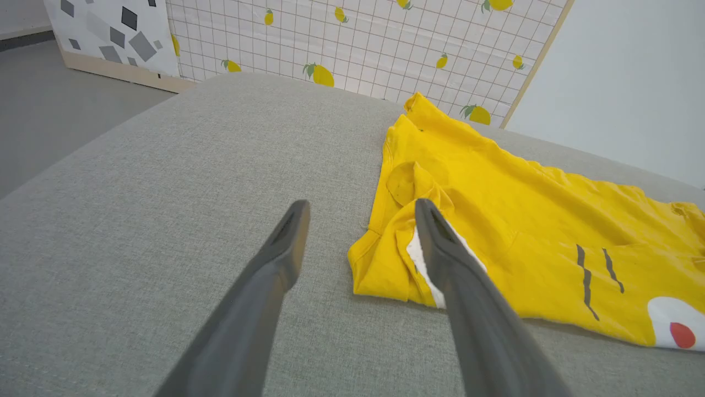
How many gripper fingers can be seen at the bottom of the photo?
Two
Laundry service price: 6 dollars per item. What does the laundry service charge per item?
The laundry service charges 6 dollars per item.
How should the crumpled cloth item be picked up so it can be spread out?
Pinch an edge and lift gently
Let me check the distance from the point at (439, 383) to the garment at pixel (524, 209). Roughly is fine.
8 inches
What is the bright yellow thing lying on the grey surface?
A piece of clothing
